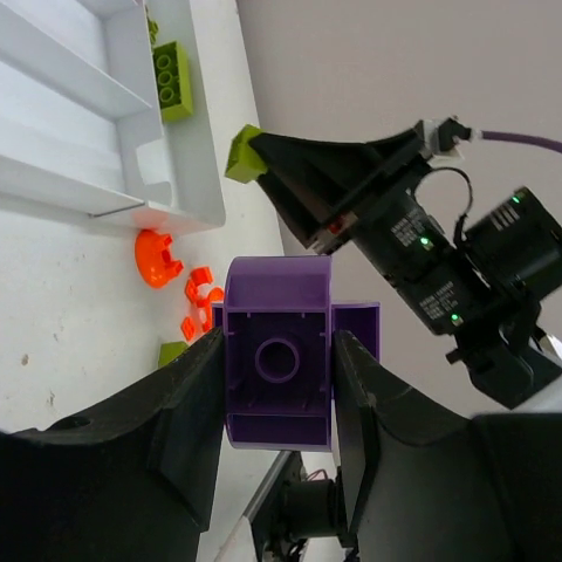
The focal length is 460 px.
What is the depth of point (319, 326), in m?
0.144
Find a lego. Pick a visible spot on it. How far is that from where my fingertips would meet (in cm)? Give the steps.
Where the fingertips would meet: pixel (287, 337), depth ~ 14.9 cm
Lego: pixel (169, 57), depth ~ 40.3 cm
Ahead = object depth - fingertip depth = 40.3 - 14.9 = 25.4 cm
Right of the fingertips ~ -11.5 cm
Down from the fingertips ~ -22.0 cm
Distance = sqrt(ahead**2 + right**2 + down**2) = sqrt(25.4**2 + (-11.5)**2 + (-22.0)**2) = 35.5 cm
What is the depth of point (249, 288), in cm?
14.6
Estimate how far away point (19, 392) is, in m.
0.225
